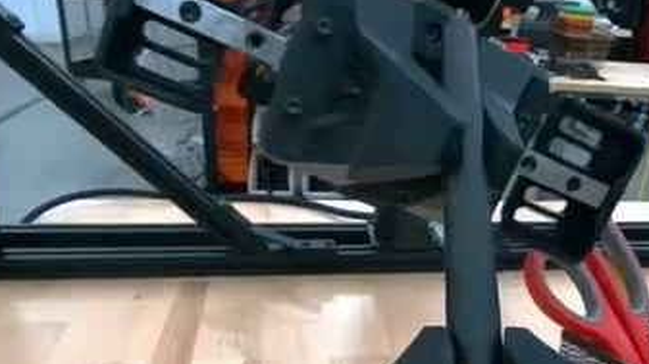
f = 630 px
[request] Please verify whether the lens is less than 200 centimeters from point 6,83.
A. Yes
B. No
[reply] B
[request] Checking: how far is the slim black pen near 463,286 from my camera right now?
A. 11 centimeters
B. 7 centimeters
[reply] A
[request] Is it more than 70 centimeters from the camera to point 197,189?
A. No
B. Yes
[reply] A
